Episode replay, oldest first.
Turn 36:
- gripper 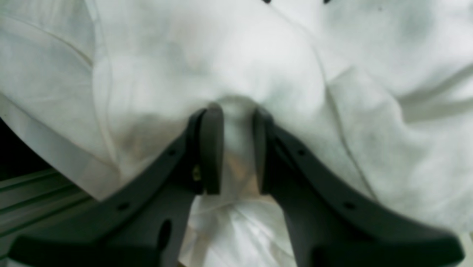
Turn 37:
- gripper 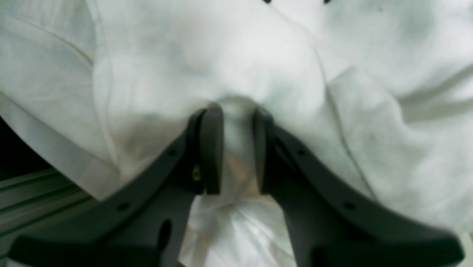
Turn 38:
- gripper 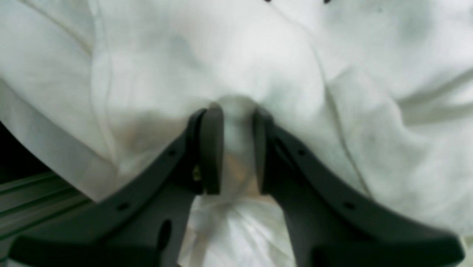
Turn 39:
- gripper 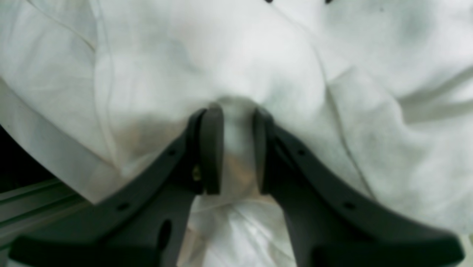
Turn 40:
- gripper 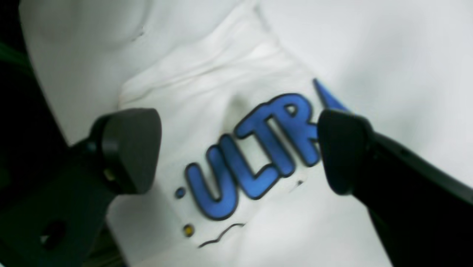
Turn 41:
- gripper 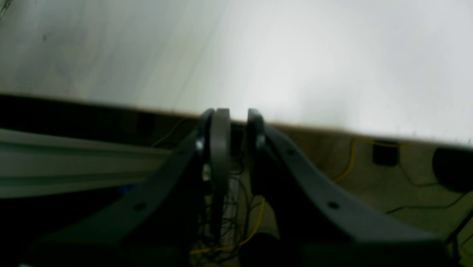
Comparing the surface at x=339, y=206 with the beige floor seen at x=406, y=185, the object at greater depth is the beige floor seen at x=406, y=185.
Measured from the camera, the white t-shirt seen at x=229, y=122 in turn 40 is 27 cm away.
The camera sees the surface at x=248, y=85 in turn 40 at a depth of 27 cm.
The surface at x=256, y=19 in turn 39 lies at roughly 11 cm from the camera.
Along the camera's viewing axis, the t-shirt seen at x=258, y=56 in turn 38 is 12 cm out.
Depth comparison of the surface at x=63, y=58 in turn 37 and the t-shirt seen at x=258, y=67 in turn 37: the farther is the surface at x=63, y=58 in turn 37.
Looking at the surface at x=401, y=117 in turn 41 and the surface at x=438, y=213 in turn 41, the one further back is the surface at x=438, y=213 in turn 41.
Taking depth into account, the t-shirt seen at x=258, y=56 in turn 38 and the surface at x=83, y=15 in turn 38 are 12 cm apart.
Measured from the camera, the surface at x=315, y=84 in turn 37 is 11 cm away.
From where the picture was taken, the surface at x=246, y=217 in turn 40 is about 24 cm away.
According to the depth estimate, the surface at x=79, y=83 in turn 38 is 14 cm from the camera.
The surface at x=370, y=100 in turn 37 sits 11 cm from the camera.
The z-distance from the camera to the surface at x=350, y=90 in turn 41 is 20 cm.
